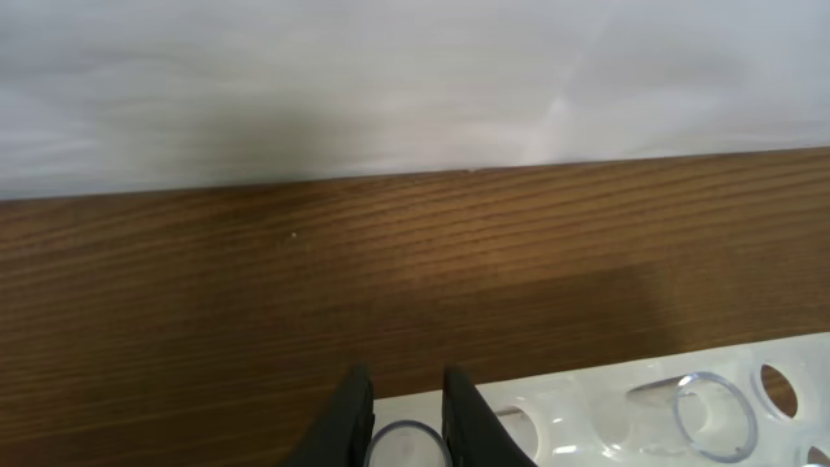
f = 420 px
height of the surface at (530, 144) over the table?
Measured up from the table, the surface at (530, 144) is at 2.4 cm.
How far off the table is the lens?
The camera is 21.5 cm above the table.
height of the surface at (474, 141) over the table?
Measured up from the table, the surface at (474, 141) is at 2.9 cm.
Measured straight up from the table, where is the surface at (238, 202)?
Measured up from the table, the surface at (238, 202) is at 0.0 cm.
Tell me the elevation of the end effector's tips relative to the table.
The tool tip's height over the table is 11.3 cm.
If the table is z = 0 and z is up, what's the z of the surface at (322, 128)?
The surface at (322, 128) is 4.2 cm above the table.
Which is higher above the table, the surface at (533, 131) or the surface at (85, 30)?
Of the surface at (533, 131) and the surface at (85, 30), the surface at (85, 30) is higher.
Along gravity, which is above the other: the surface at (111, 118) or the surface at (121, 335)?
Of the surface at (111, 118) and the surface at (121, 335), the surface at (111, 118) is higher.
